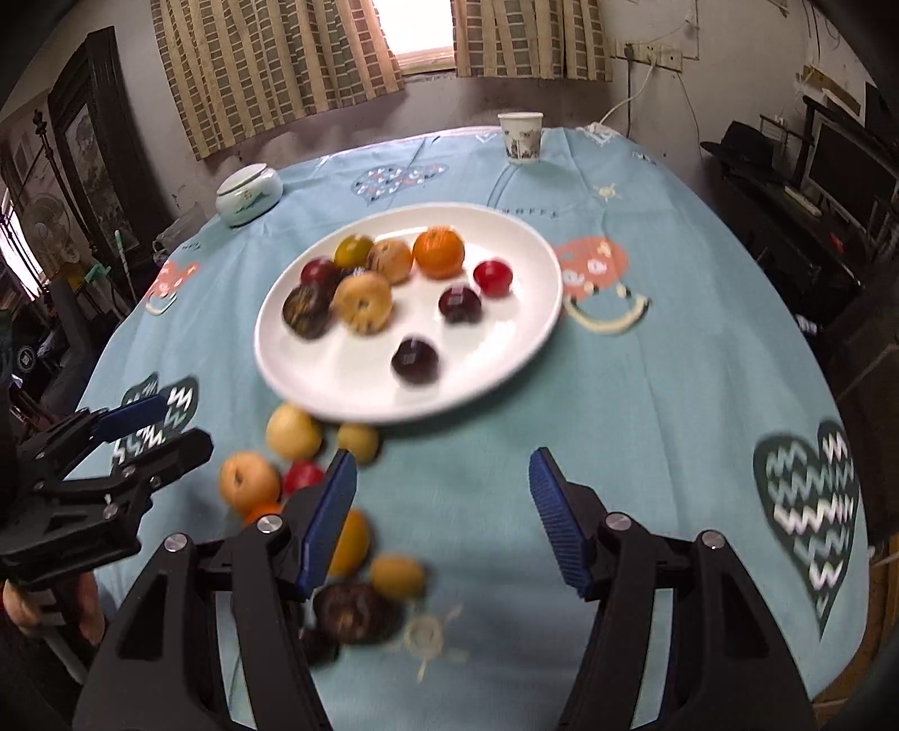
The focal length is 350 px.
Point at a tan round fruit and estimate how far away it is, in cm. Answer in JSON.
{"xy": [363, 302], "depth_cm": 25.3}
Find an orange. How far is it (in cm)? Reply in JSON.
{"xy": [439, 252], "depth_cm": 27.9}
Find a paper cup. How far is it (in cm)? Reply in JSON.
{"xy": [521, 138], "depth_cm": 43.7}
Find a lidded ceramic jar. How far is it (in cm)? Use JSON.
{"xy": [249, 194], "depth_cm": 48.3}
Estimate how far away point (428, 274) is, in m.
0.294
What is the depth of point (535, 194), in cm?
39.2
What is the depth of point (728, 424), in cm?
17.3
